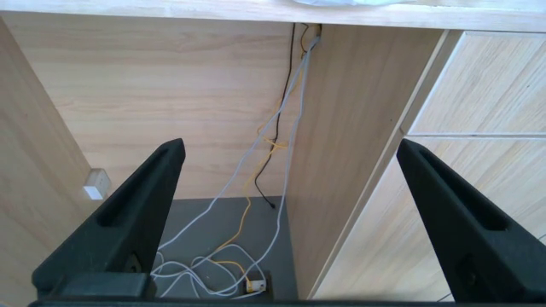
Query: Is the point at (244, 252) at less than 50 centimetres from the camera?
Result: no
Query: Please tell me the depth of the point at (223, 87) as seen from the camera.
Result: about 79.3 centimetres
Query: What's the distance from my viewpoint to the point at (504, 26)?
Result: about 26.2 centimetres
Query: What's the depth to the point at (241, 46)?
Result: about 71.1 centimetres
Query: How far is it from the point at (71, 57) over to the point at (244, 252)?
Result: about 79.2 centimetres
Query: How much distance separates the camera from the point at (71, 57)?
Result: about 70.2 centimetres
